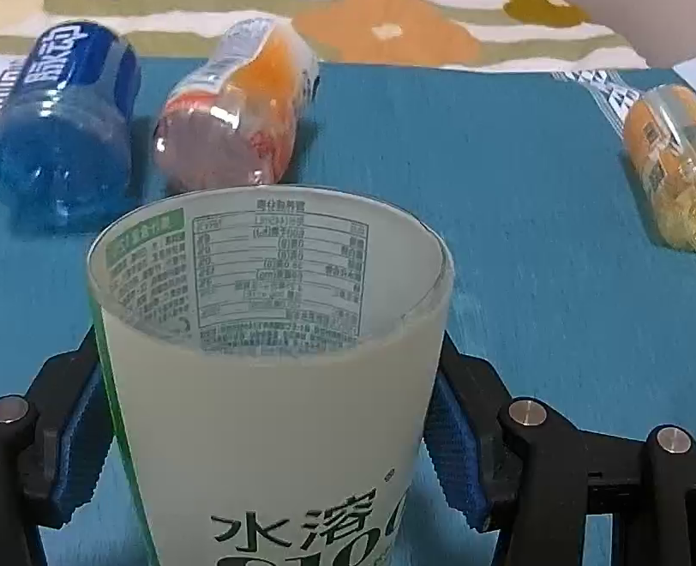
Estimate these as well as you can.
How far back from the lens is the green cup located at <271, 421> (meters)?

0.068 m

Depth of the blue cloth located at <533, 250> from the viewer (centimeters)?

24.0 cm

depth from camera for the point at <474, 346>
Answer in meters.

0.205 m

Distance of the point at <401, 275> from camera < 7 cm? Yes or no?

no

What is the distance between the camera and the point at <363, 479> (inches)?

3.1 in

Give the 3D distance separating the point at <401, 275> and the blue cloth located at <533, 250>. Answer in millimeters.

158 mm

